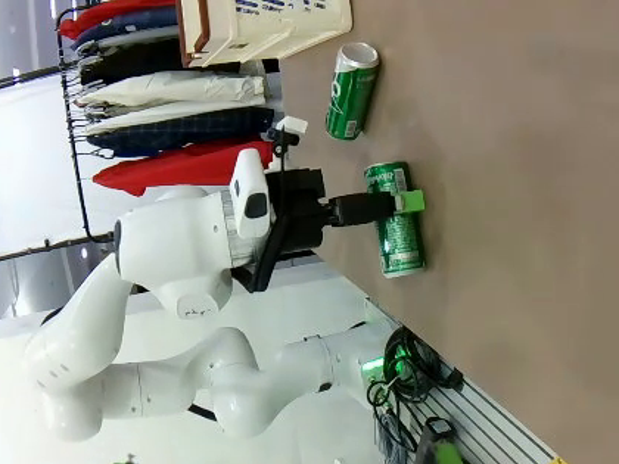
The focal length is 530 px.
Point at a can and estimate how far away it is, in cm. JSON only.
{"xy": [357, 62], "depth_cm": 60.0}
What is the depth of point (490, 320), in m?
0.506
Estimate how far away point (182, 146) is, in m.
2.048
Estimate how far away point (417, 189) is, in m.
0.598
